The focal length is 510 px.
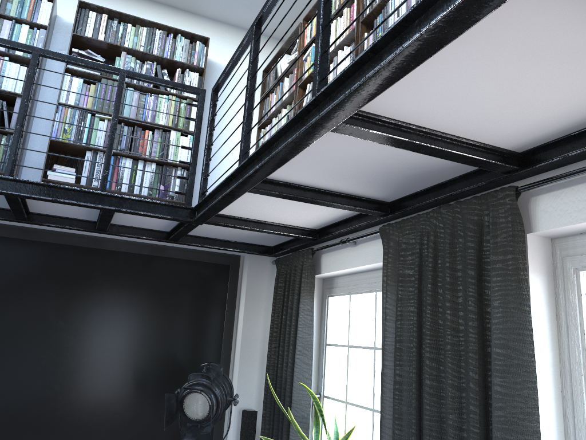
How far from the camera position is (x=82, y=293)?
383 centimetres

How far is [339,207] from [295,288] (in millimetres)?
1132

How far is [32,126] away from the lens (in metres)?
3.84

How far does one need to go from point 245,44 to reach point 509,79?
5.64 feet

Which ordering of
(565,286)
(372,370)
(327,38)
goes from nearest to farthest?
(327,38), (565,286), (372,370)

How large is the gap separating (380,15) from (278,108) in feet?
4.94

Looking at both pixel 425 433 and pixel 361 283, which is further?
pixel 361 283

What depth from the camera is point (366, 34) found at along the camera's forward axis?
2.94 metres

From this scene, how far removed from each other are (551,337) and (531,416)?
0.31 m

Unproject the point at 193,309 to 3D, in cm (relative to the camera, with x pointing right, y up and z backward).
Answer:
(-81, -89, -413)

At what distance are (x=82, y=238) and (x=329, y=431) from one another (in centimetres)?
230

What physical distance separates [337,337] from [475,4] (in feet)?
9.17

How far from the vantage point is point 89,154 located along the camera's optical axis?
12.1 ft

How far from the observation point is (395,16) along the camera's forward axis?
2648 millimetres

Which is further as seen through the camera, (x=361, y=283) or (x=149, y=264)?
(x=149, y=264)

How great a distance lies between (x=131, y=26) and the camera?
417cm

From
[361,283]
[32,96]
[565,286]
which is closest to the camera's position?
[565,286]

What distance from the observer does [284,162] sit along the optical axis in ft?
6.62

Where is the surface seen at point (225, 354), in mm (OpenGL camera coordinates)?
(-550, -1268, -4147)

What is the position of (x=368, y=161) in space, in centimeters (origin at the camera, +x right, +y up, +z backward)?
(32, 16, -217)

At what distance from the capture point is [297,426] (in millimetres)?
2917

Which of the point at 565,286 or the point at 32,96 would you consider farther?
the point at 32,96

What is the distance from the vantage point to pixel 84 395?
3686 millimetres
